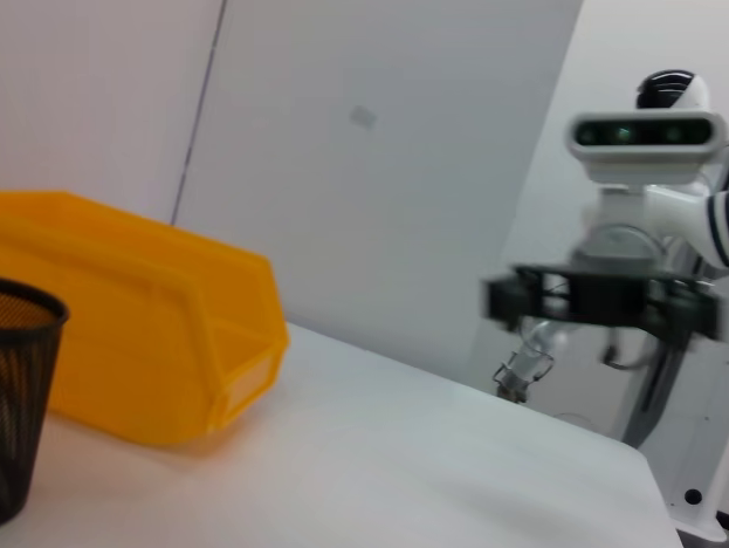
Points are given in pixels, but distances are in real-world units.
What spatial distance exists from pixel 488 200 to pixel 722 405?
4.472ft

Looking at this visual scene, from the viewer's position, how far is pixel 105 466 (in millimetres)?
421

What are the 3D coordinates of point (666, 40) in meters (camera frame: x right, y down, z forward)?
(0.957, -0.742, 2.295)

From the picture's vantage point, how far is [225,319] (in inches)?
21.82

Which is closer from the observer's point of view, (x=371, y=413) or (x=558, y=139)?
(x=371, y=413)

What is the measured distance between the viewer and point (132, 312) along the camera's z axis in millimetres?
433

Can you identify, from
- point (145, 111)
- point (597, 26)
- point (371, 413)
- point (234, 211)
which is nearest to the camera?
point (371, 413)

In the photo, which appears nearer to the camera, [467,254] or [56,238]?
[56,238]

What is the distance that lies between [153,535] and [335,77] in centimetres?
59.9

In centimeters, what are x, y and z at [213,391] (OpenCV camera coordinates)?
(-9.1, 7.1, 43.1)

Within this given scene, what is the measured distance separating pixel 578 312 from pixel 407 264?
0.420 m

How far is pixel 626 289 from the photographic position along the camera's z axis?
17.11 inches

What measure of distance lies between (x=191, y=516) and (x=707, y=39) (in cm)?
238.5

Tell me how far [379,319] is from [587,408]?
1.670 meters

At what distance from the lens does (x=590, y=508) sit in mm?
572

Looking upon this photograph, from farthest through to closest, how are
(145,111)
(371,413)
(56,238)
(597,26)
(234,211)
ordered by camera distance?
(597,26)
(234,211)
(145,111)
(371,413)
(56,238)

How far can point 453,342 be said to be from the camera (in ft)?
2.815

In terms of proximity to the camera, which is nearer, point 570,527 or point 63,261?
point 63,261

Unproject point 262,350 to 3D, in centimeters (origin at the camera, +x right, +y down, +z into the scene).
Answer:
(-7.8, 5.9, 54.6)

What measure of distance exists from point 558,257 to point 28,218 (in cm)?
210.6

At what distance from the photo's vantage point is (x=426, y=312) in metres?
0.858

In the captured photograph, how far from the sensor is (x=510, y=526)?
50.0 centimetres

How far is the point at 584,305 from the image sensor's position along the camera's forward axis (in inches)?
17.38
